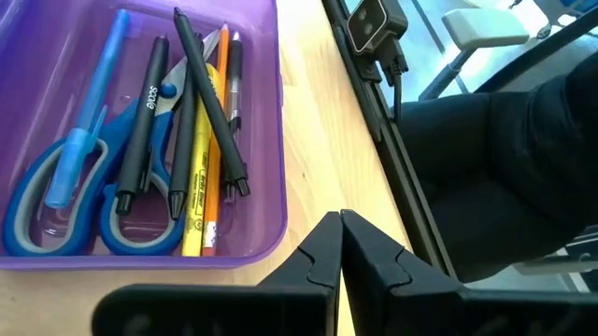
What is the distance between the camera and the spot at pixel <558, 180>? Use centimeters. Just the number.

60.7

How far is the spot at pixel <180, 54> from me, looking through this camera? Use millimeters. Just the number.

223

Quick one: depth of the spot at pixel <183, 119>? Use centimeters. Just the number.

18.6

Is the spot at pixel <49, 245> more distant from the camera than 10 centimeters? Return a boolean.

True

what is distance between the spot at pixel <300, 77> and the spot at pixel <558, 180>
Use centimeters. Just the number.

62.9

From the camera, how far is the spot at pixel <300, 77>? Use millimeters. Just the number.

272

